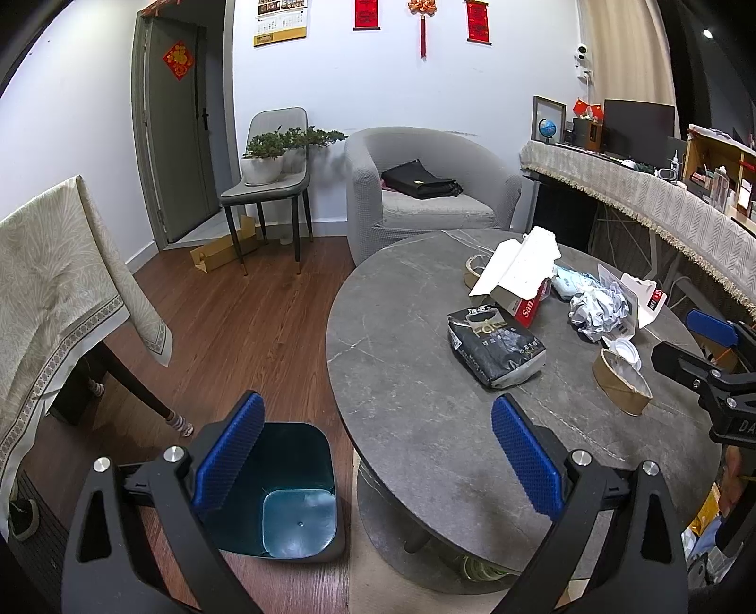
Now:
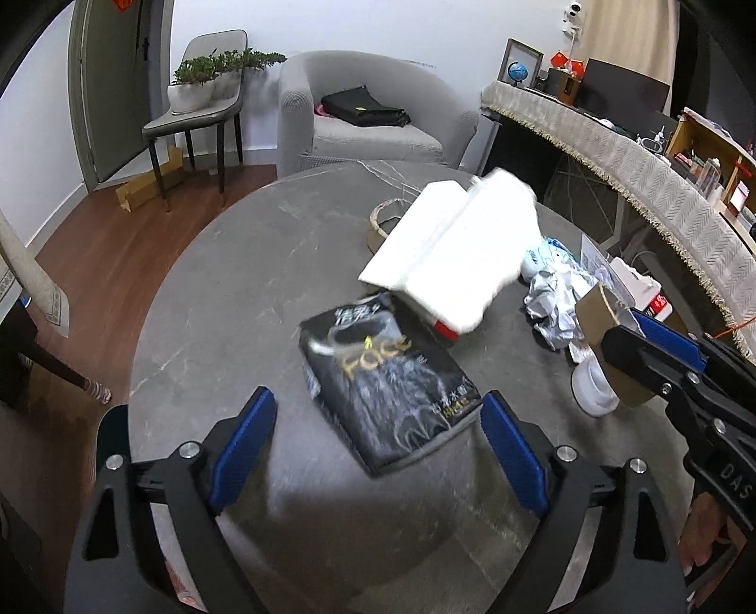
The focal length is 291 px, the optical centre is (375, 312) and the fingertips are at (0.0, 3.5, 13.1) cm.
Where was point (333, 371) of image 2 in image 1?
[469, 334]
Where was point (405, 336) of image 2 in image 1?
[504, 319]
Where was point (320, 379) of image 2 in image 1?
[461, 339]
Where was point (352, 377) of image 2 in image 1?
[478, 336]
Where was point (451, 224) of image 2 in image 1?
[514, 260]
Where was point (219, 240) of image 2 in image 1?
[367, 281]
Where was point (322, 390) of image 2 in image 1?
[462, 344]
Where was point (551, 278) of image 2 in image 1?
[582, 296]
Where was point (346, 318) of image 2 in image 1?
[473, 311]
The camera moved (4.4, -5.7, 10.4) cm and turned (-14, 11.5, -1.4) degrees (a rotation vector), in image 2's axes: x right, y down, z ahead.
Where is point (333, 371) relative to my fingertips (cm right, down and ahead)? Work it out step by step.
Same point in image 1: (469, 334)
Lens distortion: small
Corrected for the turn = (469, 334) rotated by (14, -11.5, 1.4) degrees = (408, 264)
Shift in y = 264 - 371 = -107 px
Pixels from centre = 264 - 312 = -48 px
Depth = (focal length * move down - pixels from centre * move ahead) / shift = (291 * (-5.7) - (-48) * 10.4) / (-107) = (-1658.7 - (-499.2)) / (-107) = -1159.5 / (-107) = 10.8 cm
Right of the camera = (x - centre x) * depth / focal length = (333 - 375) * 10.8 / 291 = -1.6 cm
Down from the camera = (y - centre y) * depth / focal length = (371 - 312) * 10.8 / 291 = 2.2 cm
From the fingertips = (right, down, depth) - fingertips = (-1.6, 2.2, 10.8) - (0.0, 3.5, 13.1) = (-1.6, -1.3, -2.3) cm
Between the fingers? maybe
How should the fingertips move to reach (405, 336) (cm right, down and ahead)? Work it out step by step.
Same point in image 1: (504, 319)
Lens distortion: small
Corrected for the turn = (504, 319) rotated by (14, -11.5, 1.4) degrees = (441, 251)
Shift in y = 251 - 336 = -85 px
Pixels from centre = 251 - 312 = -61 px
Depth = (focal length * move down - pixels from centre * move ahead) / shift = (291 * (-5.7) - (-61) * 10.4) / (-85) = (-1658.7 - (-634.4)) / (-85) = -1024.3 / (-85) = 12.1 cm
Right of the camera = (x - centre x) * depth / focal length = (405 - 375) * 12.1 / 291 = 1.2 cm
Down from the camera = (y - centre y) * depth / focal length = (336 - 312) * 12.1 / 291 = 1.0 cm
From the fingertips = (right, down, depth) - fingertips = (1.2, 1.0, 12.1) - (0.0, 3.5, 13.1) = (1.2, -2.5, -1.0) cm
Between the fingers? no
